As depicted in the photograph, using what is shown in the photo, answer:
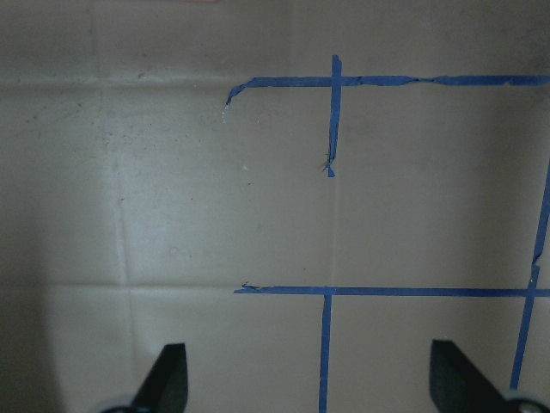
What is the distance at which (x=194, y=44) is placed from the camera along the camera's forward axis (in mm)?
414

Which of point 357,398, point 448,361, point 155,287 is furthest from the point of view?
point 357,398

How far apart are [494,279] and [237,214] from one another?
312 mm

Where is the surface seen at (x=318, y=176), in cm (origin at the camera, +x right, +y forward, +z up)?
(4.6, 44.7, 3.3)

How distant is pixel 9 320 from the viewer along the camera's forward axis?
508 mm

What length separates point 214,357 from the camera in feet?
1.682

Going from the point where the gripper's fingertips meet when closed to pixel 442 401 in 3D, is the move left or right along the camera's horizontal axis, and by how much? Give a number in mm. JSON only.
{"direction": "right", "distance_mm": 44}

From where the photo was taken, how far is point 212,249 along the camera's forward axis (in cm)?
47.4

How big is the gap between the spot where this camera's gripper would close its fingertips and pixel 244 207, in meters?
0.308

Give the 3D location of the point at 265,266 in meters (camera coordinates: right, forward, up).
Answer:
(-0.013, 0.477, -0.071)

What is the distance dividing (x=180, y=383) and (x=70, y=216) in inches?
15.52

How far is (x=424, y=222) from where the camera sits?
456 millimetres

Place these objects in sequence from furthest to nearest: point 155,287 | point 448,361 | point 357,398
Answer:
1. point 357,398
2. point 155,287
3. point 448,361

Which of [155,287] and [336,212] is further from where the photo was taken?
[155,287]

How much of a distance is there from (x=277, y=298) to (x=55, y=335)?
29.1 centimetres

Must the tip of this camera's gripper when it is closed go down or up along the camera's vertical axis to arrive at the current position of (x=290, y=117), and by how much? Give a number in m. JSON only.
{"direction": "up", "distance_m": 0.154}

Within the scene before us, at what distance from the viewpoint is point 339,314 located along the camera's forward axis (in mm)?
490

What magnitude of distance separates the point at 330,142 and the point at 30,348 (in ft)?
1.526

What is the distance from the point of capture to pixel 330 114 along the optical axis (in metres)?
0.428

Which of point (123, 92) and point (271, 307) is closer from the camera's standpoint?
point (123, 92)

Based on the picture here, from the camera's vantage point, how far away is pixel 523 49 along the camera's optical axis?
1.327 ft

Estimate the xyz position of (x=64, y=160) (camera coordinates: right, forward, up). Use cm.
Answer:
(-24.1, 45.2, 5.2)

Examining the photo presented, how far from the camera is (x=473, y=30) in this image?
1.318 ft

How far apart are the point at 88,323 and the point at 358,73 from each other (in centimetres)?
44.1

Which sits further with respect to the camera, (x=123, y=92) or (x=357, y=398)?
(x=357, y=398)

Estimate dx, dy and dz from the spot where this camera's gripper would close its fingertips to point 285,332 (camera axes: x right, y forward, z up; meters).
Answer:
(-0.001, 0.339, -0.100)

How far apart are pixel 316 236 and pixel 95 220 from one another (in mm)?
259
